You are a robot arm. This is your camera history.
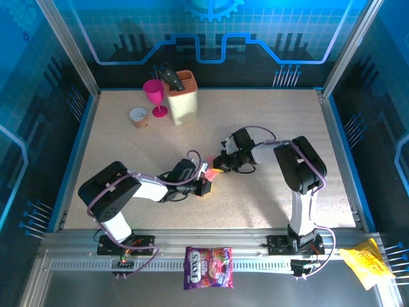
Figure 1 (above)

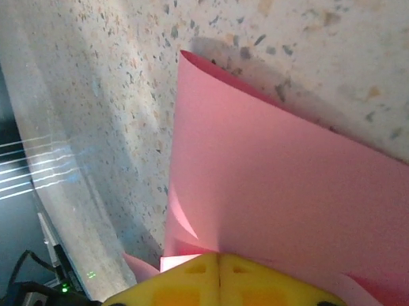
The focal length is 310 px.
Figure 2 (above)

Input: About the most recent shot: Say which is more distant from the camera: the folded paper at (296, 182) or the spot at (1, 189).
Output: spot at (1, 189)
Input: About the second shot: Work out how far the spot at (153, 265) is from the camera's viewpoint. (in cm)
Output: 15.7
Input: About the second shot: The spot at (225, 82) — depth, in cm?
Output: 6.7
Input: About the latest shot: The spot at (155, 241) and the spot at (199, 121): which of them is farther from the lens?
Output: spot at (155, 241)
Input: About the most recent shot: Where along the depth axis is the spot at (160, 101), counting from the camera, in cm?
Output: 10.5
